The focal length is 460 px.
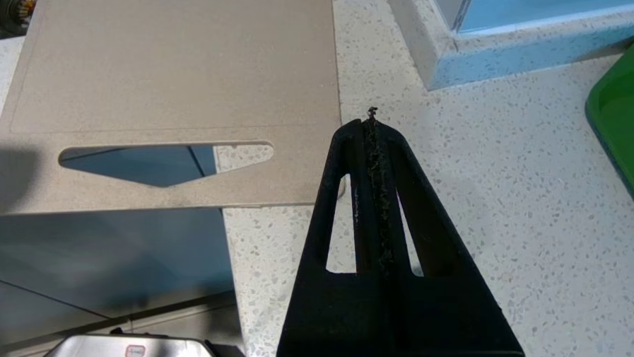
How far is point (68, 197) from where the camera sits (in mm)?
312

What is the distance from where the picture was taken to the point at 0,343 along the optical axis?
98.4 cm

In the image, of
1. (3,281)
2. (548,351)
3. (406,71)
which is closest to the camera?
(548,351)

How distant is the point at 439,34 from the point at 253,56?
0.146m

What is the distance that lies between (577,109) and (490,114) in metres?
0.071

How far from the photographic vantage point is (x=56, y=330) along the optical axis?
99.7 cm

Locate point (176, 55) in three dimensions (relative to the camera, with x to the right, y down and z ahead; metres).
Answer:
(-0.112, -0.099, 0.360)

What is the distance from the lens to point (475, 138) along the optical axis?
340mm

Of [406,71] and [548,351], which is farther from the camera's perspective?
[406,71]

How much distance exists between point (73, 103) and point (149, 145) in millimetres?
71

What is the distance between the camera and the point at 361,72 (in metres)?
0.361

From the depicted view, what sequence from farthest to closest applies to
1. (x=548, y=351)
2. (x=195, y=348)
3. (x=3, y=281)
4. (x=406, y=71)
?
(x=195, y=348) → (x=3, y=281) → (x=406, y=71) → (x=548, y=351)

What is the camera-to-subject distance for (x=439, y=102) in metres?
0.351

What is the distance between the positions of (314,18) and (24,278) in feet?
1.837

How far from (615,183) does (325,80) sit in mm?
228

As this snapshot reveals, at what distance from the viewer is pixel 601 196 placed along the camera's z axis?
1.057 ft

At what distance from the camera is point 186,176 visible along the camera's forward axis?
34.6 cm

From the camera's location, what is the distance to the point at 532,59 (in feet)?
1.146

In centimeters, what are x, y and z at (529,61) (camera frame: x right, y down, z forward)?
(16.8, -9.2, 35.1)

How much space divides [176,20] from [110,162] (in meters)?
0.130

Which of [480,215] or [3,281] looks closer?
[480,215]

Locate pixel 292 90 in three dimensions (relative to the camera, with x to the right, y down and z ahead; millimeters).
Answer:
(-18, -68, 350)
